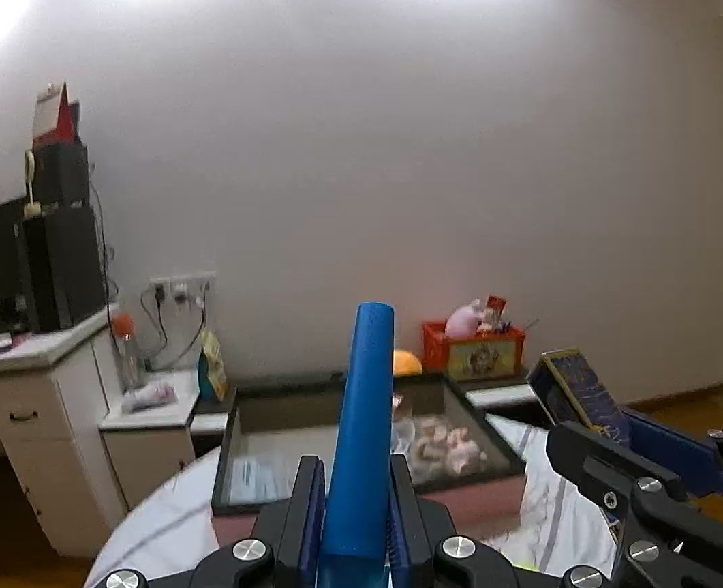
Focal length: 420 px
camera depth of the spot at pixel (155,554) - 28 cm
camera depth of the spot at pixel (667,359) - 180 cm
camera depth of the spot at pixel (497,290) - 157 cm
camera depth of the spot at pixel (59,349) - 89 cm
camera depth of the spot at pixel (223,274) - 139 cm
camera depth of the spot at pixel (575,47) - 143 cm
